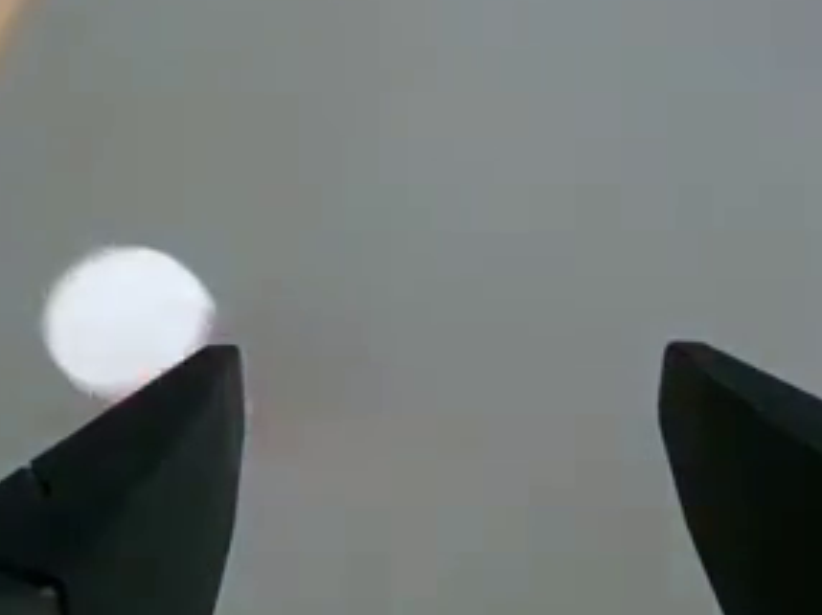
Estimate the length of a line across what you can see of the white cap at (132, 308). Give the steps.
Physical span ≈ 2.6 cm
Edge pixels: (53, 362), (189, 271)
Span in the image = √((189 - 53)² + (362 - 271)²) = 164 px
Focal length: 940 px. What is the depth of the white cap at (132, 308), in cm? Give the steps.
Distance from the camera = focal length · physical span / span in the image = 940 · 2.6 / 164 = 14.9 cm
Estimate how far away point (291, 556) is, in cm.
19.2
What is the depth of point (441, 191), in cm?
23.5
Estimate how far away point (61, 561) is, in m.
0.061
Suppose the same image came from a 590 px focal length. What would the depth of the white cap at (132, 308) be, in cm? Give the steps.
Distance from the camera = focal length · physical span / span in the image = 590 · 2.6 / 164 = 9.4 cm
